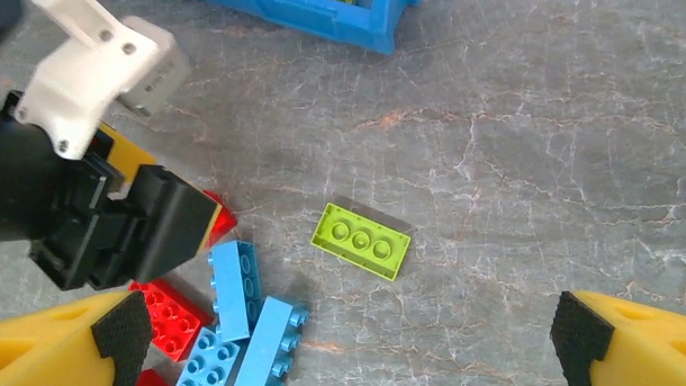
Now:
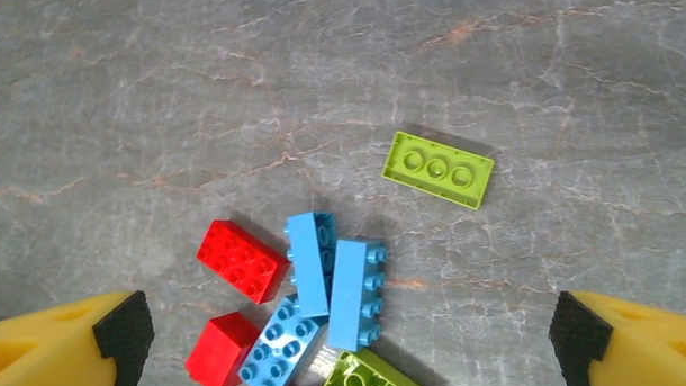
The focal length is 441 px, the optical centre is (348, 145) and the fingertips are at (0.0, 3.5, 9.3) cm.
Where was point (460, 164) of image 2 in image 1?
[381, 238]
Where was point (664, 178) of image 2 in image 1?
[545, 264]
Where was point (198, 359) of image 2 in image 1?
out of view
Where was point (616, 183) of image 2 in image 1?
[509, 266]
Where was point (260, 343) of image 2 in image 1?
out of view
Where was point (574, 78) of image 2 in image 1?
[481, 171]
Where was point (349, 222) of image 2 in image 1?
[275, 283]
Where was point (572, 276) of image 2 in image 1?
[469, 345]
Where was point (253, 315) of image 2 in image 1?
[167, 372]
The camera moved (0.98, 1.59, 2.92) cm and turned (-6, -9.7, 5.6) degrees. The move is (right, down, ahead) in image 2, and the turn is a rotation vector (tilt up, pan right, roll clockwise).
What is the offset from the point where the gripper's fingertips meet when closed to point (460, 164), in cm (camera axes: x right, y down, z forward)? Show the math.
In image 1: (381, 238)
Lens distortion: small
Corrected for the turn = (381, 238) rotated by (6, 9.7, -5.6) degrees = (463, 185)
Parallax in y = 185 - 164 = 21 px
Pixels from centre = 185 - 145 = 40 px
Depth = (focal length * move down - pixels from centre * move ahead) / parallax = (441 * 1.59 - 40 * 2.92) / 21 = (701.19 - 116.8) / 21 = 584.39 / 21 = 27.8 cm
Right of the camera = (x - centre x) * depth / focal length = (460 - 348) * 27.8 / 441 = 7.1 cm
Down from the camera = (y - centre y) * depth / focal length = (164 - 145) * 27.8 / 441 = 1.2 cm
Offset = (right, down, depth) - fingertips = (7.1, 1.2, 27.8) - (0.0, 3.5, 9.3) = (7.1, -2.3, 18.5) cm
Would closing now pinch that exact spot? no
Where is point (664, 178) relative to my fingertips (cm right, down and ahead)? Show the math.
In image 1: (545, 264)
Lens distortion: small
Corrected for the turn = (545, 264) rotated by (6, 9.7, -5.6) degrees = (647, 200)
Parallax in y = 200 - 178 = 22 px
Pixels from centre = 200 - 145 = 55 px
Depth = (focal length * move down - pixels from centre * move ahead) / parallax = (441 * 1.59 - 55 * 2.92) / 22 = (701.19 - 160.6) / 22 = 540.59 / 22 = 24.6 cm
Right of the camera: about 17.9 cm
Down from the camera: about 1.8 cm
Offset = (right, down, depth) - fingertips = (17.9, 1.8, 24.6) - (0.0, 3.5, 9.3) = (17.9, -1.7, 15.3) cm
Would closing now pinch that exact spot? no
